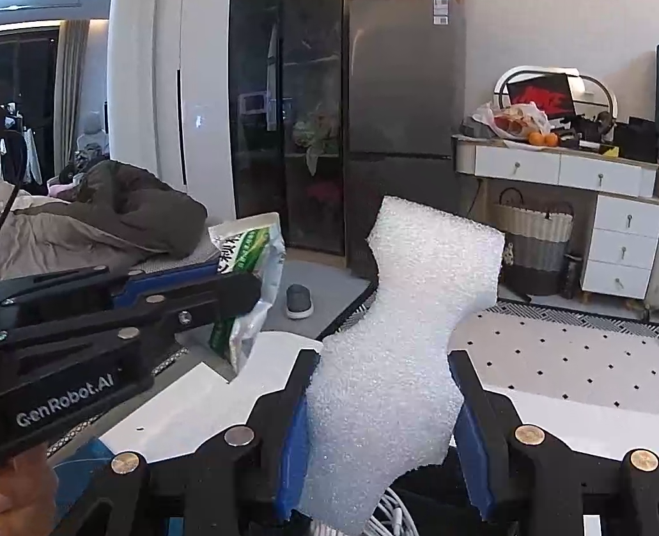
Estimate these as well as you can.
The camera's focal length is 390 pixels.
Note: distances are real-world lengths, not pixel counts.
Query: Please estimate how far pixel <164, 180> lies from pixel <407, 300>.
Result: Straight line: 9.5 ft.
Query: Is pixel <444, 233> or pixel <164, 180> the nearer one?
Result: The closer one is pixel <444, 233>.
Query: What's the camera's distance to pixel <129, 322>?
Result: It's roughly 0.4 ft from the lens.
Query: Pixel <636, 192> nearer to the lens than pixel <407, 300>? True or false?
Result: false
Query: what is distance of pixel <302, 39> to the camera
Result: 6.0 ft, roughly.
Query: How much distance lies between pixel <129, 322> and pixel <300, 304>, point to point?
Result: Just about 5.2 ft.
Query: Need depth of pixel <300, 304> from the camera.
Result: Close to 5.5 ft.
